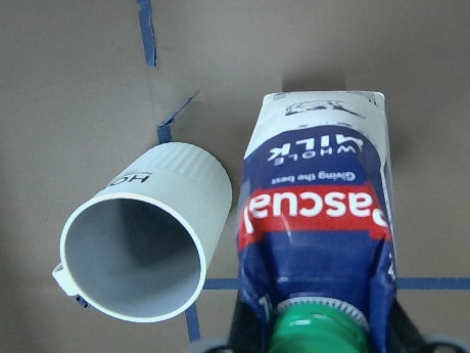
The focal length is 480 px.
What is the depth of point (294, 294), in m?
0.139
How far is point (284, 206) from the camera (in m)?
0.146
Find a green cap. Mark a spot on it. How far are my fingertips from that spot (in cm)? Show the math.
Where the fingertips would meet: at (314, 313), depth ~ 16.0 cm
Green cap: at (317, 347), depth ~ 12.9 cm
Forward = object depth - fingertip depth = 12.9 - 16.0 = -3.1 cm
Right of the fingertips ~ -0.2 cm
Down from the fingertips ~ -0.2 cm
Distance = sqrt(forward**2 + right**2 + down**2) = sqrt((-3.1)**2 + (-0.2)**2 + (-0.2)**2) = 3.1 cm
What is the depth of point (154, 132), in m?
0.341
